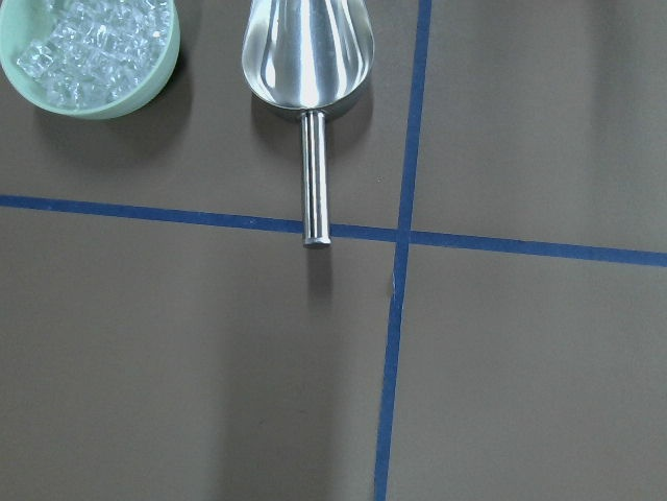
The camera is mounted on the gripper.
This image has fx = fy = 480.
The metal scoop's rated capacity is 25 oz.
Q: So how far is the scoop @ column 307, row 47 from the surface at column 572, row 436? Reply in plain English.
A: roughly 34.3cm
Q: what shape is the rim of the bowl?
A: It's round, though part of it is cut off by the edge of the photo.
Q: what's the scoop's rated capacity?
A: The scoop is rated for 25 oz.
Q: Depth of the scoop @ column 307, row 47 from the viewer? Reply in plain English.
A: Roughly 36.4cm from the viewpoint.
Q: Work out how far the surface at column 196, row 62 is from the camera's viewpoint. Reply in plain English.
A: Looks like 39.5cm.
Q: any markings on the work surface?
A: Yes, blue lines that cross each other on the grey surface.
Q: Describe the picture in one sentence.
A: A shiny metal scoop and a pale green bowl of clear ice-like cubes sit on a grey surface marked with crossing blue lines.
